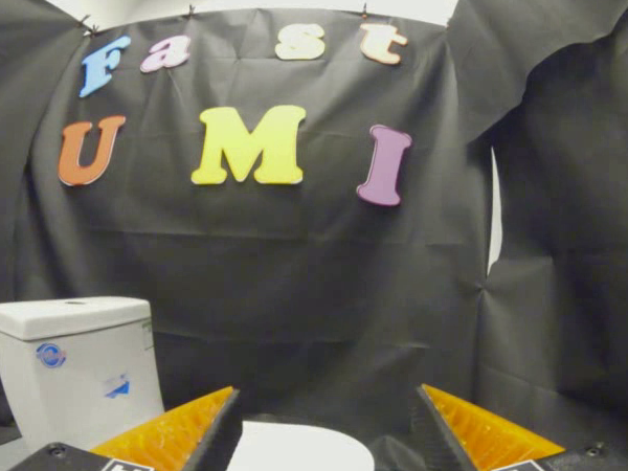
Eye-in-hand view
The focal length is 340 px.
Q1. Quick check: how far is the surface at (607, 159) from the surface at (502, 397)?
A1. 72.1 cm

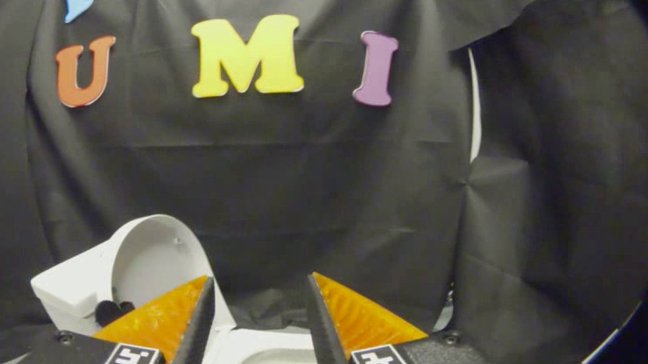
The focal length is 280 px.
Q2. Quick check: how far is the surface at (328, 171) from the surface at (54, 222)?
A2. 117.9 cm

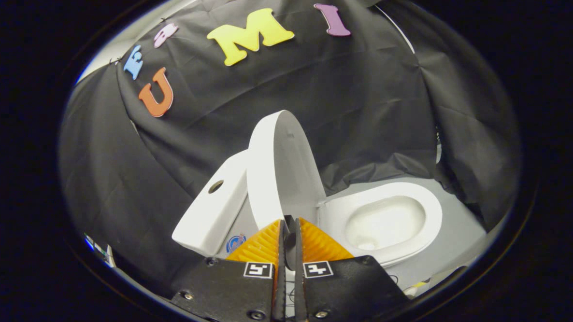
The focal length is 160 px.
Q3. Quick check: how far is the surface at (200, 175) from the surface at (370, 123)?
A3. 118.6 cm

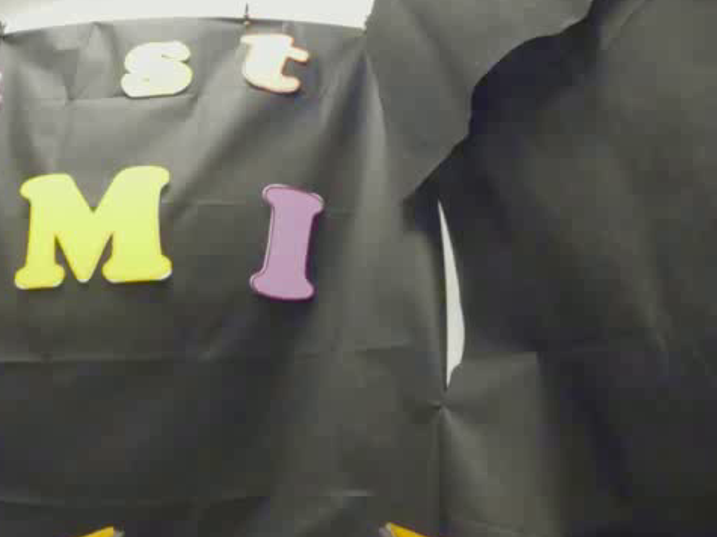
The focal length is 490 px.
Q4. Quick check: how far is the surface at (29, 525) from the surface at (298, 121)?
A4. 139.8 cm

